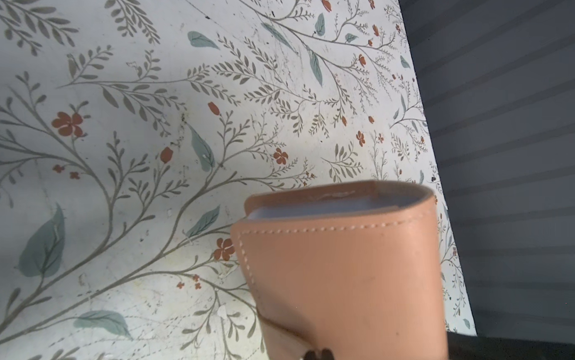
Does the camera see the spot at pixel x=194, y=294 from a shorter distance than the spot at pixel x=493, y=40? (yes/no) Yes
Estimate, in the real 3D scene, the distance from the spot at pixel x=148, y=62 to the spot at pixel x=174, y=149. Approximately 5.4 centimeters.
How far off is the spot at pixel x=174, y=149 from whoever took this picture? The camera is 19.4 centimeters from the spot at pixel x=174, y=149.
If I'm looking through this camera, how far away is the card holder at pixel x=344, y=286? That's 8.5 centimeters.
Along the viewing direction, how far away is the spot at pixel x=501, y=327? I'd say 46.0 centimeters.
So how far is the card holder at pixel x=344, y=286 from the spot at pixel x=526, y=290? It's about 54.1 centimeters.
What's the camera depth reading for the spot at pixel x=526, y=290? About 42.7 centimeters.
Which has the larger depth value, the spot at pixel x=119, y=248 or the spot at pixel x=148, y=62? Farther: the spot at pixel x=148, y=62
